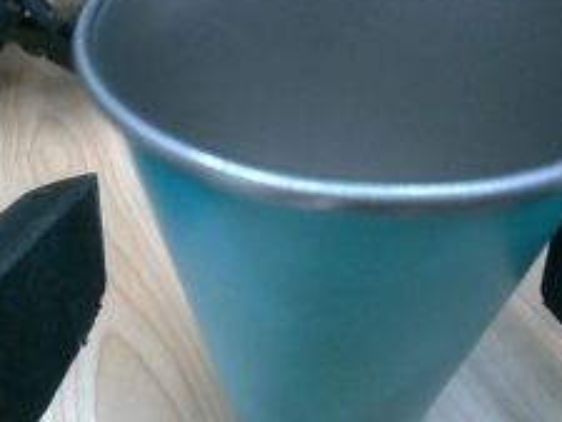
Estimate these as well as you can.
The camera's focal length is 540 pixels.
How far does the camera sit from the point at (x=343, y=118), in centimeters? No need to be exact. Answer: 12 centimeters
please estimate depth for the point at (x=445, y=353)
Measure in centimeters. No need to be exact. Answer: 10 centimeters
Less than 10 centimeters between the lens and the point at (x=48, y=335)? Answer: yep
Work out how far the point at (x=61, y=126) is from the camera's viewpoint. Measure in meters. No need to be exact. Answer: 0.25 meters
